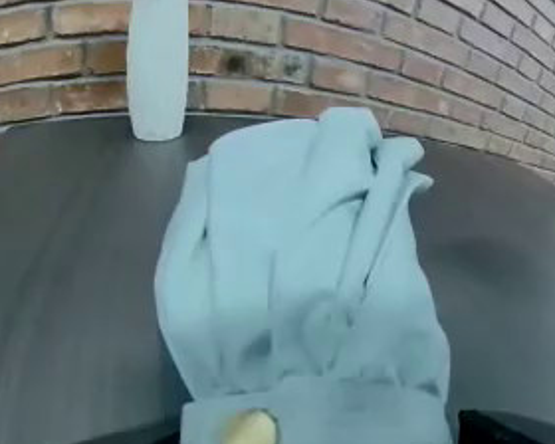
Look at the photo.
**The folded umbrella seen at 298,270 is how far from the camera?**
86 mm.

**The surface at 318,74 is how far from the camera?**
535 mm.

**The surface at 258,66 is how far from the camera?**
505 mm.

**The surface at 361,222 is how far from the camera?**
91 mm.

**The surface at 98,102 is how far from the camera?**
462 mm.

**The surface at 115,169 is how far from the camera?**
302 mm.

